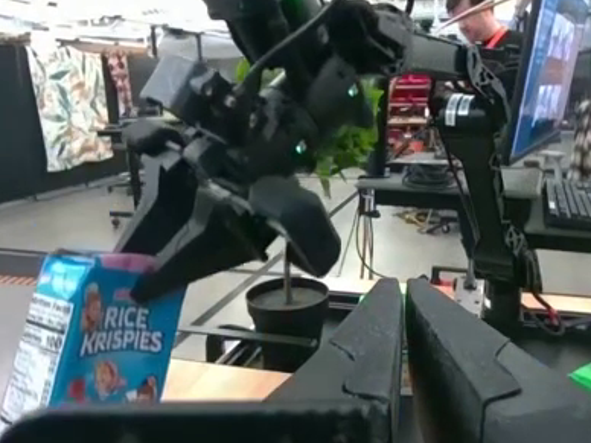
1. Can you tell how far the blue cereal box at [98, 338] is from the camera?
27.1 cm
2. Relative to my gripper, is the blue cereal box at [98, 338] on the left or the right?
left
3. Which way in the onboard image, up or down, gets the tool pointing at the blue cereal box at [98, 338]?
down
